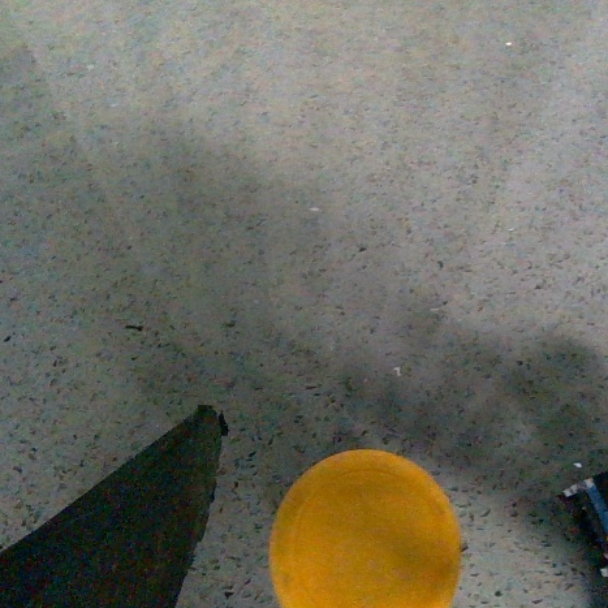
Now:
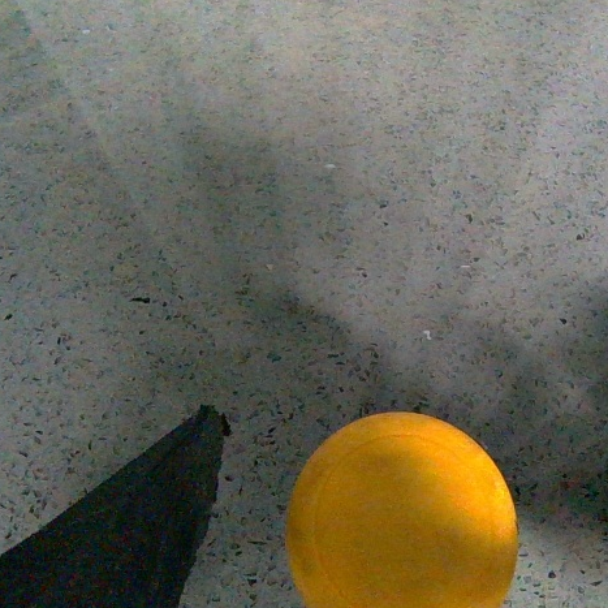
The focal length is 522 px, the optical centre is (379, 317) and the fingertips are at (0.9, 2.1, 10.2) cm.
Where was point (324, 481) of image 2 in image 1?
[303, 507]
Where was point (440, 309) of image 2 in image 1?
[410, 347]
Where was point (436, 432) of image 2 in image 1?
[399, 468]
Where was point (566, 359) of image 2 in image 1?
[521, 398]
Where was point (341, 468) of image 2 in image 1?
[318, 496]
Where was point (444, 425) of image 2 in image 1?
[406, 461]
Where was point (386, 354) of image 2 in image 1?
[359, 388]
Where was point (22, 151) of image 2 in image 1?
[25, 180]
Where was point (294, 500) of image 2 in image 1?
[277, 523]
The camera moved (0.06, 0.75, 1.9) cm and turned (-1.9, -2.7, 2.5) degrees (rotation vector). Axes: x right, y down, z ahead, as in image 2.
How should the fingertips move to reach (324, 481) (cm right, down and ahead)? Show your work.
Match in image 1: (303, 507)
Lens distortion: small
Without the rotation = (303, 507) rotated by (1.9, 2.7, -2.5) degrees = (337, 489)
Parallax in x = 337 - 324 = 13 px
Pixels from centre = 337 - 379 = -42 px
Depth = (focal length × move right - pixels from centre × move ahead) / parallax = (522 × 0.06 - (-42) × 1.9) / 13 = (31.32 - (-79.8)) / 13 = 111.12 / 13 = 8.5 cm
Right of the camera = (x - centre x) × depth / focal length = (324 - 379) × 8.5 / 522 = -0.9 cm
Down from the camera = (y - centre y) × depth / focal length = (481 - 317) × 8.5 / 522 = 2.7 cm
From the fingertips = (right, down, depth) - fingertips = (-0.9, 2.7, 8.5) - (0.9, 2.1, 10.2) = (-1.8, 0.6, -1.7) cm
If I closed now, would that point be between the fingertips? yes
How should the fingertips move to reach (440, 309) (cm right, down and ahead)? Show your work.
Match in image 1: (410, 347)
Lens distortion: small
Without the rotation = (410, 347) rotated by (1.9, 2.7, -2.5) degrees = (436, 328)
Parallax in y = 328 - 309 = 19 px
Pixels from centre = 328 - 317 = 11 px
Depth = (focal length × move down - pixels from centre × move ahead) / parallax = (522 × 0.75 - 11 × 1.9) / 19 = (391.5 - 20.9) / 19 = 370.6 / 19 = 19.5 cm
Right of the camera = (x - centre x) × depth / focal length = (440 - 379) × 19.5 / 522 = 2.3 cm
Down from the camera = (y - centre y) × depth / focal length = (309 - 317) × 19.5 / 522 = -0.3 cm
From the fingertips = (right, down, depth) - fingertips = (2.3, -0.3, 19.5) - (0.9, 2.1, 10.2) = (1.4, -2.4, 9.3) cm
If I closed now, would that point be between the fingertips? no
